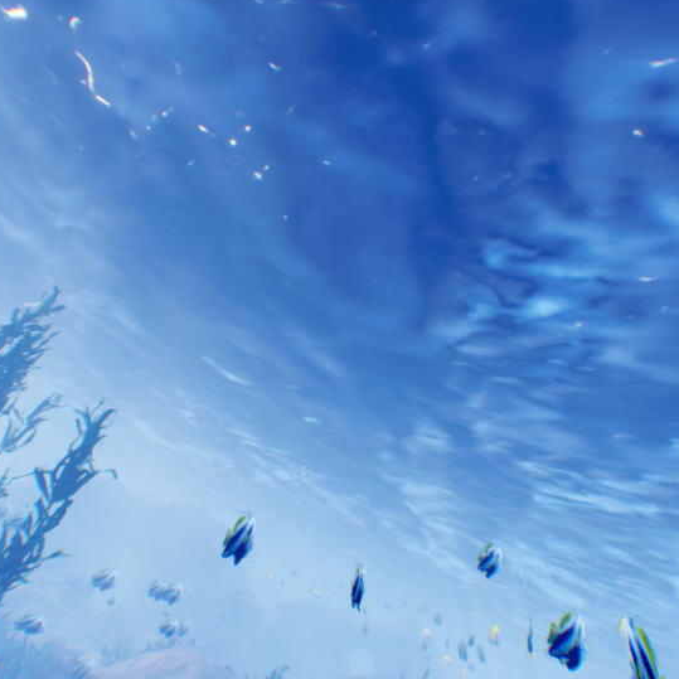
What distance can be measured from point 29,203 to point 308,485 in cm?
2094

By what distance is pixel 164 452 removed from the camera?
36.1 metres

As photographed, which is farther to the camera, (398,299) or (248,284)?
(248,284)

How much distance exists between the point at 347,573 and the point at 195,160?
50279mm

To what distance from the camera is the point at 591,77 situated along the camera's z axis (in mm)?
5841

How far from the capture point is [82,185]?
38.8 feet

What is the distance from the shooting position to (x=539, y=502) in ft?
51.9

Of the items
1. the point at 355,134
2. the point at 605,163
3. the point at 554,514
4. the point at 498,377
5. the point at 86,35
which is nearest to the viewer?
the point at 605,163

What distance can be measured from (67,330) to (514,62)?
2375 cm

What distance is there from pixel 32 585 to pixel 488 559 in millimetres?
27406

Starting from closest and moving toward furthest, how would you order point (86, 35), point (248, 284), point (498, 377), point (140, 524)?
1. point (86, 35)
2. point (498, 377)
3. point (248, 284)
4. point (140, 524)

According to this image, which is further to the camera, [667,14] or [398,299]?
[398,299]

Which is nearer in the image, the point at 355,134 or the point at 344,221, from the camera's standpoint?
the point at 355,134

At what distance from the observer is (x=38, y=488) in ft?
101

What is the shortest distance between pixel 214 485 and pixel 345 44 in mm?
39052

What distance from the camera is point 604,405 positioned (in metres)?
10.6

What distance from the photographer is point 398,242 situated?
30.0 feet

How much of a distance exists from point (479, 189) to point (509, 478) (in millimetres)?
11736

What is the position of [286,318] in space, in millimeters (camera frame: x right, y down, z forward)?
(-1729, -677, 12962)

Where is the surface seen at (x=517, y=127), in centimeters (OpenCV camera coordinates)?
(283, -339, 663)

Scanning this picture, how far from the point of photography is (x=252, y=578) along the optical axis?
176 ft

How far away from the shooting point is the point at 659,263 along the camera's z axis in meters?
7.41

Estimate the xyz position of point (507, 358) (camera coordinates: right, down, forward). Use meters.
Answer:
(4.33, 0.50, 10.61)
